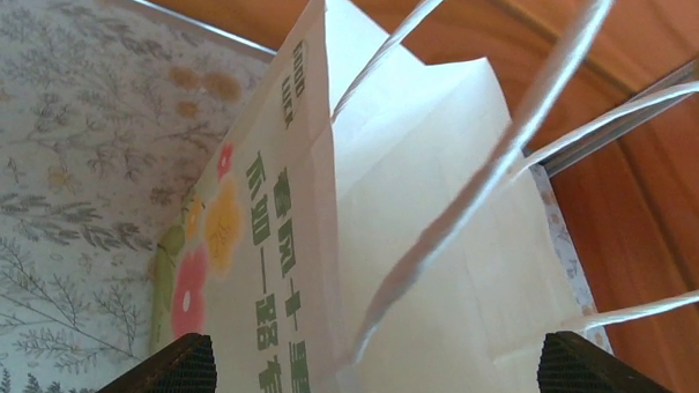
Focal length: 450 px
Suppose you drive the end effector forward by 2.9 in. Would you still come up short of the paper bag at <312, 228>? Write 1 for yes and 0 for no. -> 0
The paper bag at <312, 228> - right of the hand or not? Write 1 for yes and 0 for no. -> 0
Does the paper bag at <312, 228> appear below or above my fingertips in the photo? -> above
